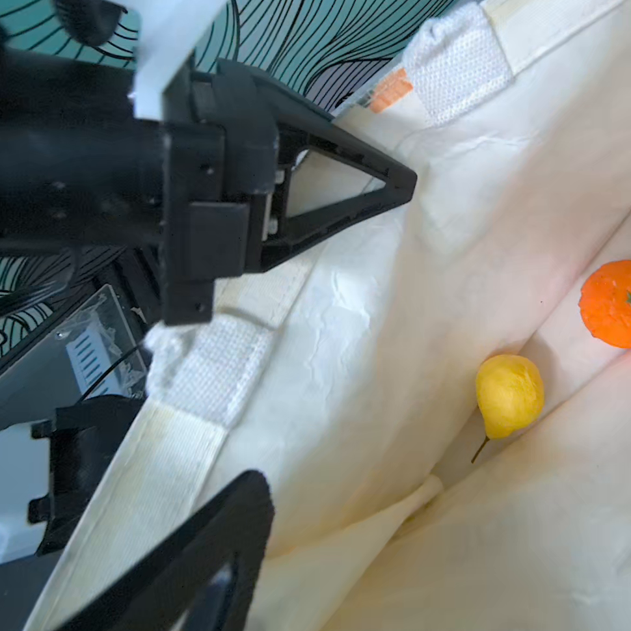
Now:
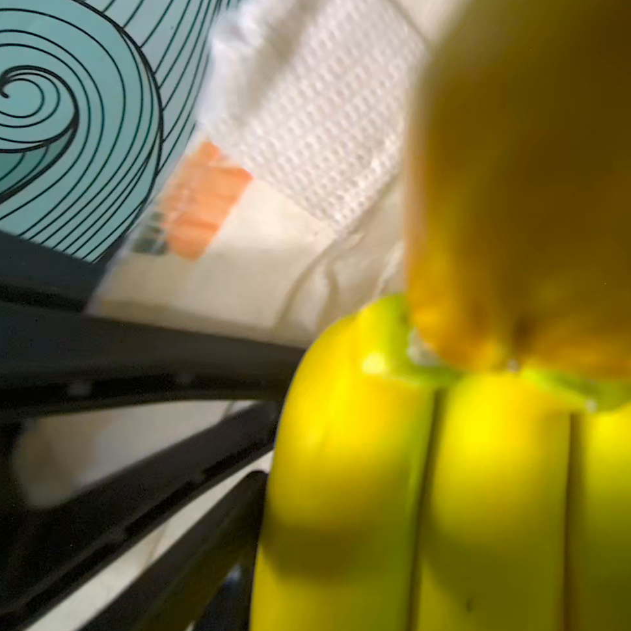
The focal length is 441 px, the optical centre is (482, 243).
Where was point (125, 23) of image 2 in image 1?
out of view
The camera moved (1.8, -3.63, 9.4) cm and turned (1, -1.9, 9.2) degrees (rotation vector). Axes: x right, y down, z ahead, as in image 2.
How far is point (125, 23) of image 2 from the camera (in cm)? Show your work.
Match in image 1: out of view, so can't triangulate
Depth by eye: about 38.6 cm
